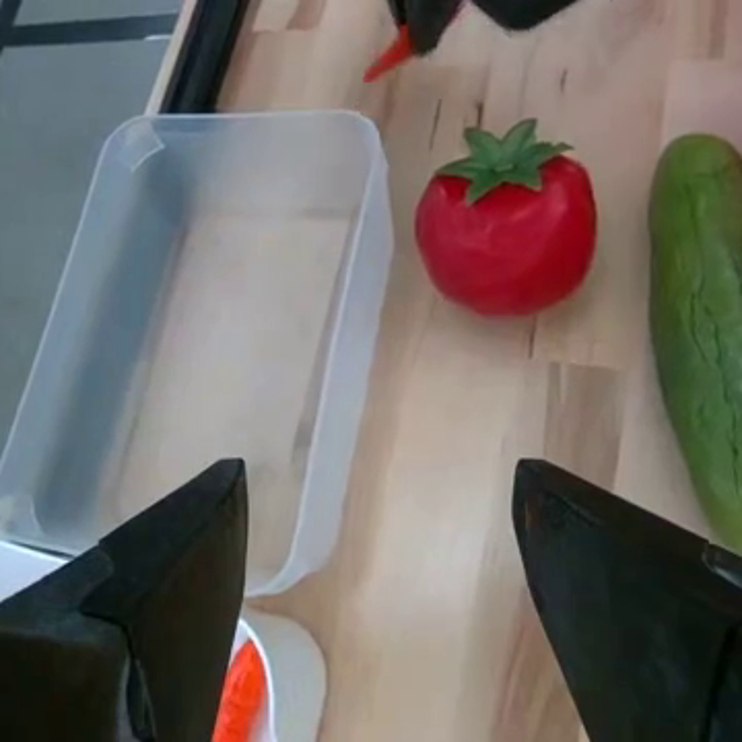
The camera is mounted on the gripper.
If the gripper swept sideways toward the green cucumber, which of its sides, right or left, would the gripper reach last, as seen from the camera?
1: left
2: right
2
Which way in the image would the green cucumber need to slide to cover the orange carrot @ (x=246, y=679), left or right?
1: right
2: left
2
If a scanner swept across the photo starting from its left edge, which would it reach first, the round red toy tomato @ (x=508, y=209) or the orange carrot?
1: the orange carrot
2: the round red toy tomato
1
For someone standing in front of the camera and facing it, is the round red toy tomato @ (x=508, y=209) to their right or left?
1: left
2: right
1
